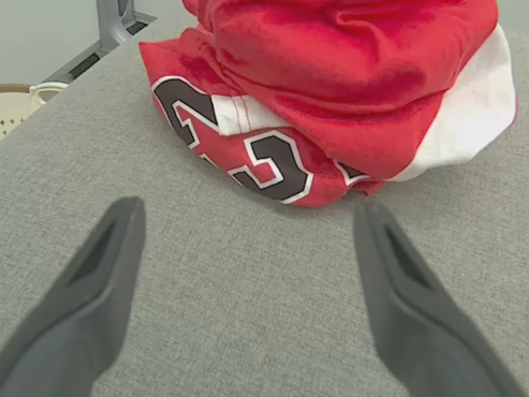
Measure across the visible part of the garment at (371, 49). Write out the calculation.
Physical size ≈ 19.1 cm
Opposite edges: (147, 68), (505, 39)
Size in pixels = √((505 - 147)² + (68 - 39)²) = 359 px
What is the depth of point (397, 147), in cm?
25.2
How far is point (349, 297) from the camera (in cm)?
25.4
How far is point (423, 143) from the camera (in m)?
0.253
